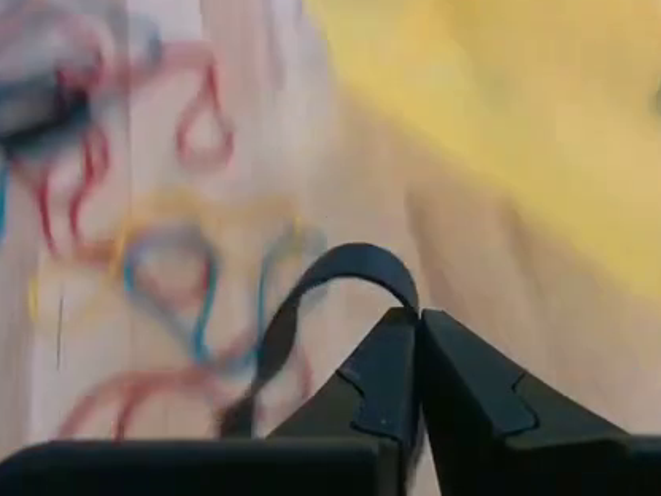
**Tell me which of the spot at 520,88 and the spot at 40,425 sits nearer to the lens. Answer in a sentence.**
Pretty sure it's the spot at 40,425.

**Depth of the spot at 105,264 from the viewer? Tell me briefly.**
Close to 25.3 cm.

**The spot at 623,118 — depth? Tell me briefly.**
Depth: 24.7 cm.

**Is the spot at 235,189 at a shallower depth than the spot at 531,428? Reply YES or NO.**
NO

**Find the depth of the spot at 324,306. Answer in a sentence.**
I'd estimate 23.2 cm.

